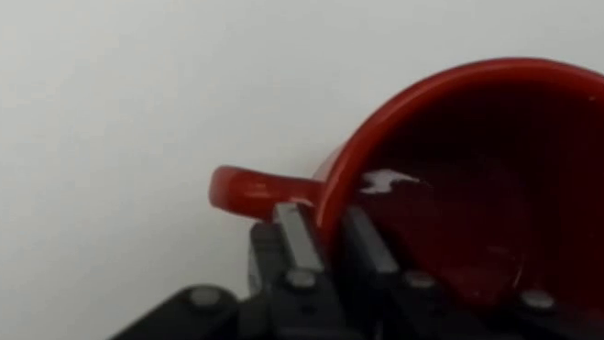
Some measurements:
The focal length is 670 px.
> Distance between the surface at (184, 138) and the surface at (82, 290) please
~71mm
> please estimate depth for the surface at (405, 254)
~153mm
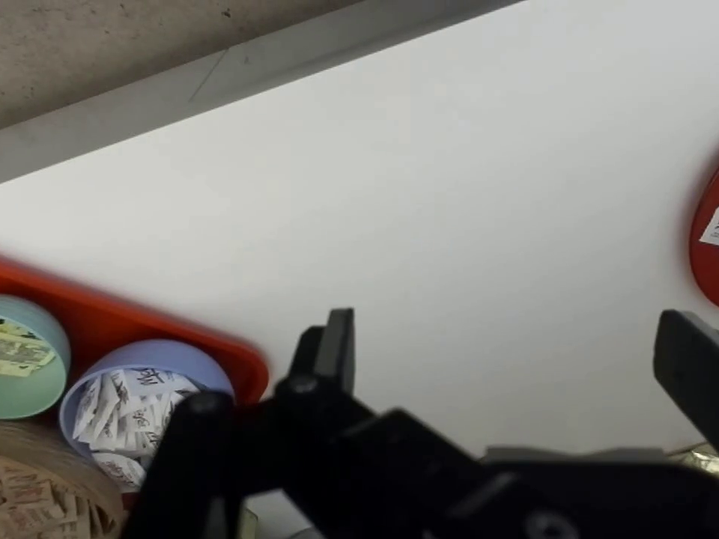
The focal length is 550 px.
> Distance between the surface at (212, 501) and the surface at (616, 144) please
~476mm
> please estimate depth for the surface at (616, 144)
~465mm
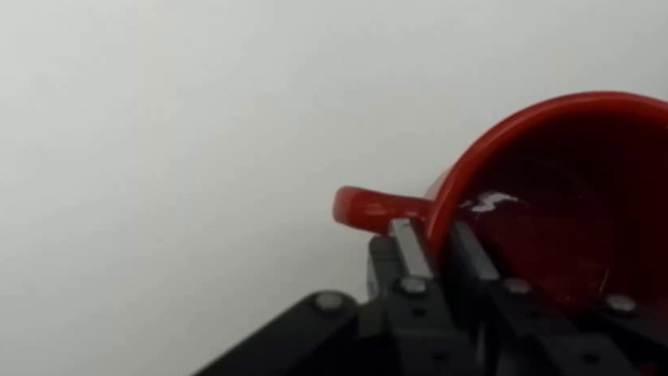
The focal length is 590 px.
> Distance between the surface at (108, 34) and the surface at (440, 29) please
~161mm
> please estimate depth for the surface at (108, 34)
~288mm
